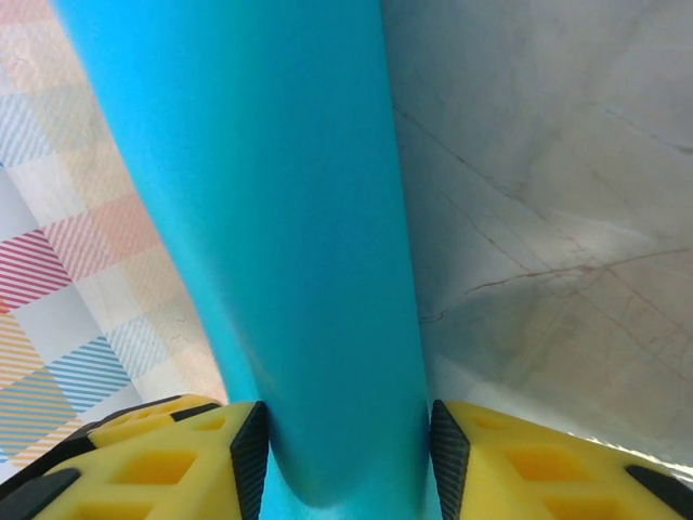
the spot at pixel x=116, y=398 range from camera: 64.0 centimetres
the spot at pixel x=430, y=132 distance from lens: 8.1 centimetres
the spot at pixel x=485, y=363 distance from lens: 9.8 centimetres
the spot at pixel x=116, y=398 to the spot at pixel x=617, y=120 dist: 73.1 centimetres
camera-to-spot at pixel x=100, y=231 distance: 30.8 centimetres
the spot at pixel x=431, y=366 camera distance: 11.2 centimetres
